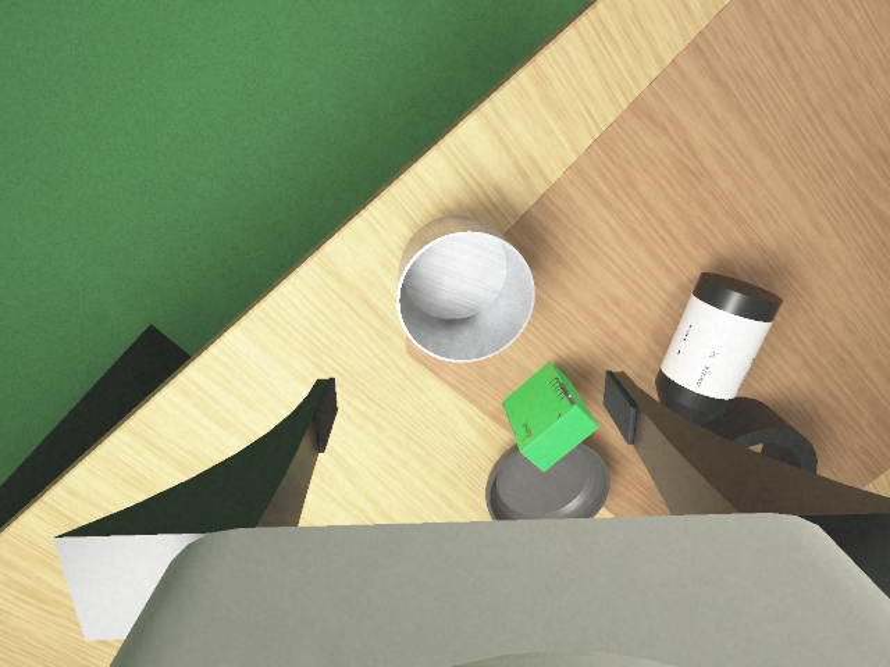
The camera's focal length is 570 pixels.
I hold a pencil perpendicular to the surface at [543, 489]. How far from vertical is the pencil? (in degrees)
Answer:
Roughly 0 degrees
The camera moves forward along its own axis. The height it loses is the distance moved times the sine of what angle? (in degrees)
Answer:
Roughly 65 degrees
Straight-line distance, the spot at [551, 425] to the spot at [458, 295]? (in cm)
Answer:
Roughly 11 centimetres
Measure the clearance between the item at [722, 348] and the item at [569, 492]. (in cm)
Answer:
Roughly 5 centimetres
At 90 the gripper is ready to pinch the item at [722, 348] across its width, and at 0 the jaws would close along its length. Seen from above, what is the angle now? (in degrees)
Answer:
Roughly 76 degrees
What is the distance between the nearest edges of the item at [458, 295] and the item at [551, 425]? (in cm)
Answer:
Roughly 7 centimetres
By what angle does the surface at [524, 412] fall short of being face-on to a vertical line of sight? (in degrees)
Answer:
Roughly 90 degrees
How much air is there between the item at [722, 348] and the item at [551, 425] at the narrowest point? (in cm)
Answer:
Roughly 6 centimetres
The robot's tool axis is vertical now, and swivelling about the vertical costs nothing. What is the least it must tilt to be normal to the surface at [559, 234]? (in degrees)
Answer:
Roughly 0 degrees
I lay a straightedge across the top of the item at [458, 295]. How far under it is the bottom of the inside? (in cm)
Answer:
Roughly 6 centimetres
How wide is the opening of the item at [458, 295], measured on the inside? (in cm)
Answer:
Roughly 8 centimetres
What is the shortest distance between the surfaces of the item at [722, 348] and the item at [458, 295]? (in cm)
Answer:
Roughly 13 centimetres
